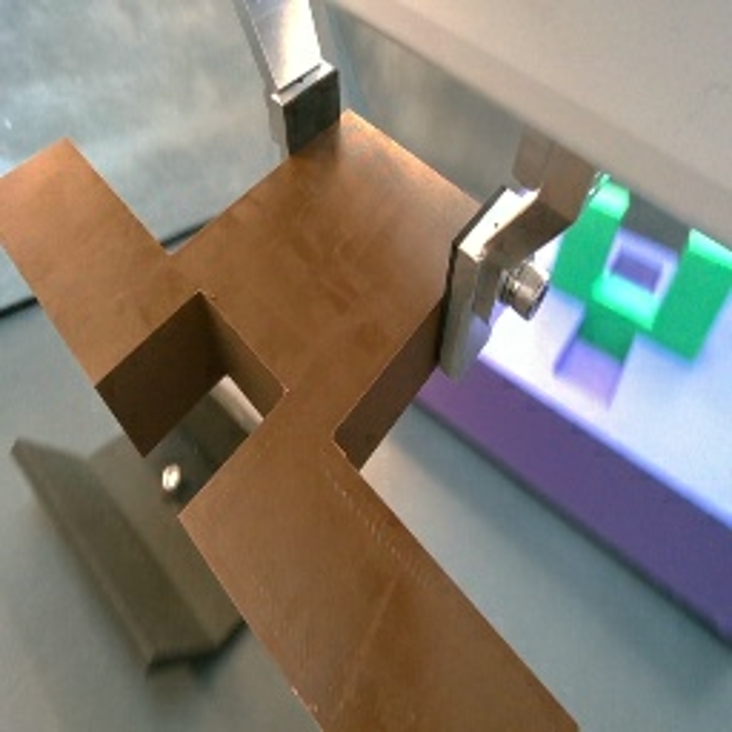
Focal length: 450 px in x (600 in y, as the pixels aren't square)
> Range to the spot at (584, 398)? Round it.
Depth: 0.26 m.
> What's the distance to the spot at (167, 61) from the camera position? Round it.
Close to 0.44 m.
> Who's farther from the camera here, the spot at (653, 241) or the spot at (436, 587)?
The spot at (653, 241), by depth.
